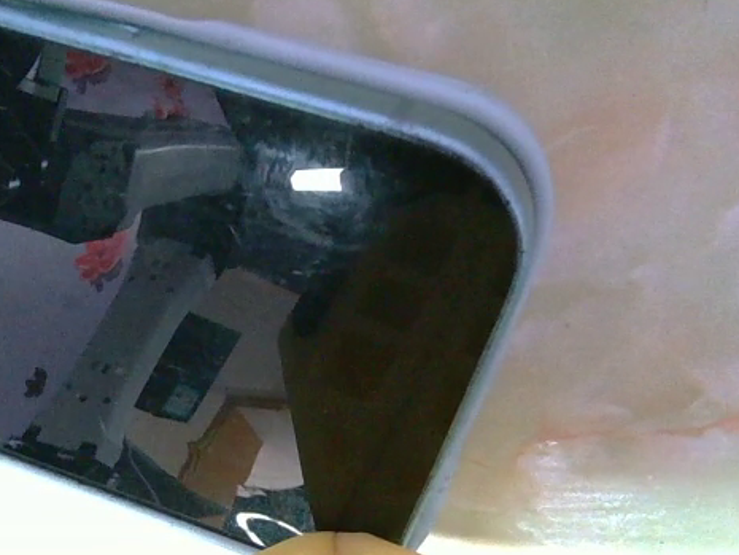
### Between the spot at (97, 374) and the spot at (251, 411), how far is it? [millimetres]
About 25 millimetres.

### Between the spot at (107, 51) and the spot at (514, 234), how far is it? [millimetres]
About 53 millimetres.

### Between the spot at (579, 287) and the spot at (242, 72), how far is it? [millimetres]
About 48 millimetres.

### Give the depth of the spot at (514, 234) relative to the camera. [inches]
About 2.9 inches.

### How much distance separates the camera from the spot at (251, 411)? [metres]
About 0.086 metres.

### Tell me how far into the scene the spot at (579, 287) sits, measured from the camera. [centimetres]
About 7.7 centimetres.

